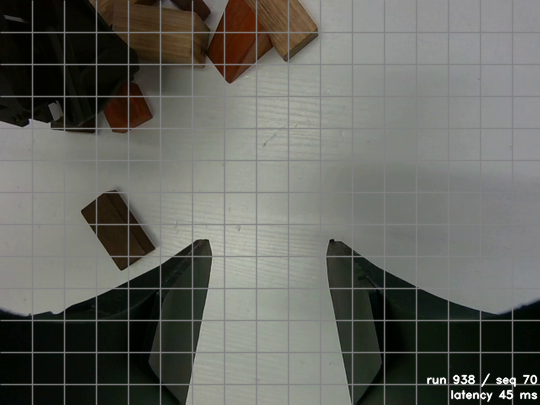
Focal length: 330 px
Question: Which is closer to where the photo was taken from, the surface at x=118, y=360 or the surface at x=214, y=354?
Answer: The surface at x=118, y=360.

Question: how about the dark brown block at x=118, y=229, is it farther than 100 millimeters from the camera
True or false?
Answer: True.

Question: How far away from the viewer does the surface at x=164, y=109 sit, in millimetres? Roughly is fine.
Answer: Approx. 258 millimeters.

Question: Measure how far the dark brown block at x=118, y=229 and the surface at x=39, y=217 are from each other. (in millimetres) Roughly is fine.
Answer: Approx. 85 millimeters.

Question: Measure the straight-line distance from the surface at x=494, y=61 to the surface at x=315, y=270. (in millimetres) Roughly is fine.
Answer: Approx. 189 millimeters.

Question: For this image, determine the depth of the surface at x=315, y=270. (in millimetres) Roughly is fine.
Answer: Approx. 256 millimeters.

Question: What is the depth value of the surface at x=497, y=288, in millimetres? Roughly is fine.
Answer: Approx. 236 millimeters.

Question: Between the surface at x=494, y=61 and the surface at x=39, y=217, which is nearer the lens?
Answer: The surface at x=494, y=61.

